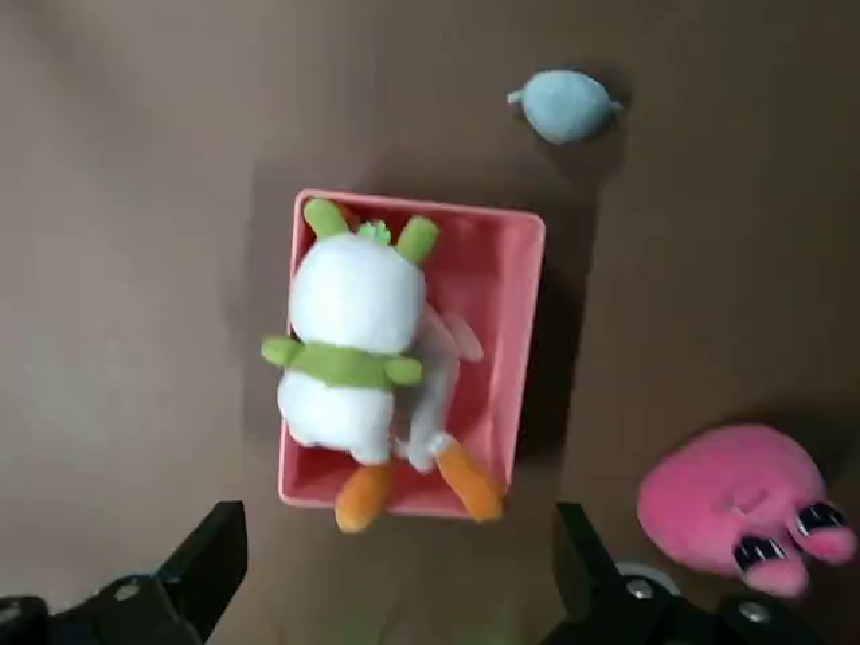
Relative to my fingers, the white belly is on my left.
Ignoring sideways offset, the white belly is ahead of the fingertips along the approach axis by 30.9 cm.
